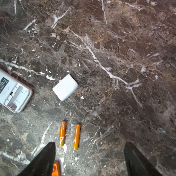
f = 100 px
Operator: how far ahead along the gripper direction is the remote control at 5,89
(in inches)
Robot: 5.0in
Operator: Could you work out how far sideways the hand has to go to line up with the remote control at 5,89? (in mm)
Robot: 172mm left
